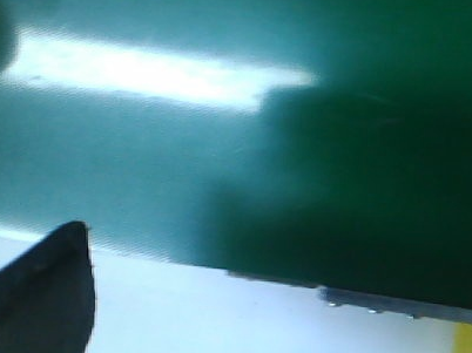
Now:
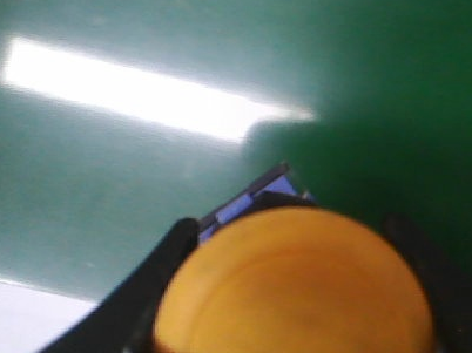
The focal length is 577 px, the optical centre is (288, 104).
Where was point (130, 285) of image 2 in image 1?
on the gripper
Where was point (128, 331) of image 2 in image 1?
on the gripper
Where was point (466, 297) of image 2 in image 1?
on the gripper
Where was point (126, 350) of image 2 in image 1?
on the gripper
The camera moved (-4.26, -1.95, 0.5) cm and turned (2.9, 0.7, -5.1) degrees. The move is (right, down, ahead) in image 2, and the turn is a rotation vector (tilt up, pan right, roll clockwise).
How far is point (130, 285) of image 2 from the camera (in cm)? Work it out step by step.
Same point in image 1: it moves with the camera, so can't triangulate
Depth by eye ≈ 8.7 cm
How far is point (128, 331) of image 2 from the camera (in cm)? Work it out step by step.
Same point in image 1: it moves with the camera, so can't triangulate
Depth by eye ≈ 7.5 cm
